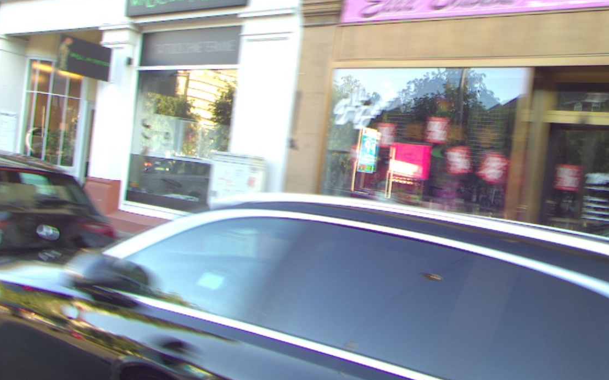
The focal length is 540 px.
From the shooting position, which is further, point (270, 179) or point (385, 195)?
point (270, 179)

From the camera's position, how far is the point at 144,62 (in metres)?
10.4

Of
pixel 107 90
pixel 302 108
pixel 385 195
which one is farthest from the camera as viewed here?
pixel 107 90

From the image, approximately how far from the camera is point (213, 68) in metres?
9.16

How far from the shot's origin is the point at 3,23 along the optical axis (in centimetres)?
1317

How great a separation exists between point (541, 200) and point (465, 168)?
109 centimetres

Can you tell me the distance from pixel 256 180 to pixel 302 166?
27.8 inches

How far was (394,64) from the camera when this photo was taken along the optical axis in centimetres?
664

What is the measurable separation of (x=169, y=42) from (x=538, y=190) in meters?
6.92

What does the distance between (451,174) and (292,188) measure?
7.52 feet

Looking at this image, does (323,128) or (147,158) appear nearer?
(323,128)

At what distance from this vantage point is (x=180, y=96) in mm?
13171

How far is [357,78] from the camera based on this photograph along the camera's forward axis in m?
7.77

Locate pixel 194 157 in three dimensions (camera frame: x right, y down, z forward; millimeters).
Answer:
(-2173, -622, 11184)

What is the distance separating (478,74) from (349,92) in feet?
6.24

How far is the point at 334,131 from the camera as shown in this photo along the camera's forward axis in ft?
24.5

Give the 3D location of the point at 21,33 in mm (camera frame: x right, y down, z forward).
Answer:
(-6118, -3294, 12685)

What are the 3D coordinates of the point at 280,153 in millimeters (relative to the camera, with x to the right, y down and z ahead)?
(-326, -502, 7830)

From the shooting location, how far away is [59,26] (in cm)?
1171

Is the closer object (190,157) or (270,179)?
(270,179)

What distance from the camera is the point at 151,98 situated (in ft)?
35.2

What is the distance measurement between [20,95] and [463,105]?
10361 mm

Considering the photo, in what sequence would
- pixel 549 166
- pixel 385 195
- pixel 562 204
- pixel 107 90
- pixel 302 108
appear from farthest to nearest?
pixel 562 204 → pixel 107 90 → pixel 302 108 → pixel 385 195 → pixel 549 166
